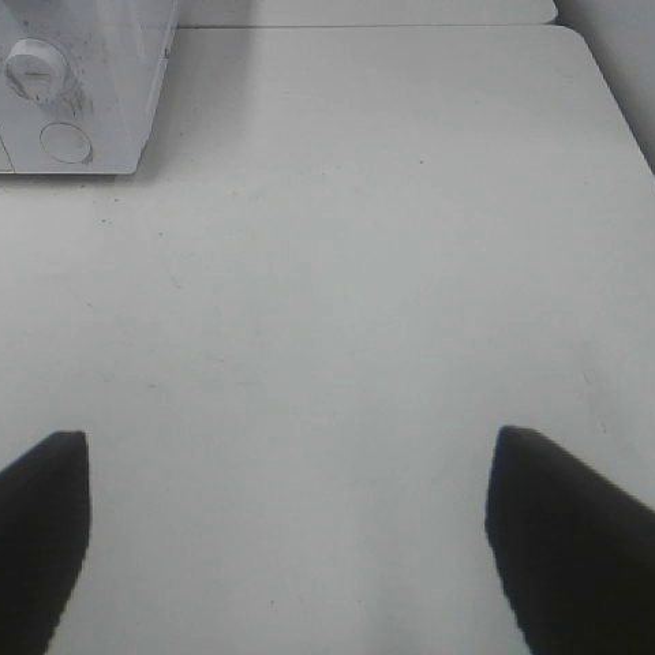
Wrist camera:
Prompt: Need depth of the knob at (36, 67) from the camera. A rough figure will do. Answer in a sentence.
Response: The depth of the knob at (36, 67) is 43 cm.

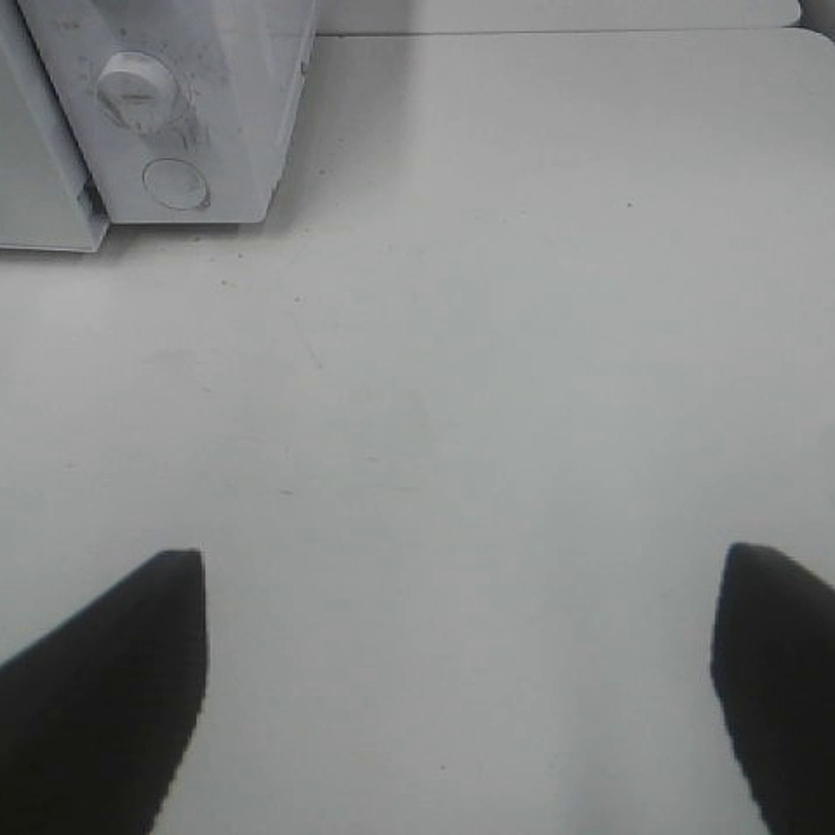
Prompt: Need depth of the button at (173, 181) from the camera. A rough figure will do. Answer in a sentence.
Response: The depth of the button at (173, 181) is 50 cm.

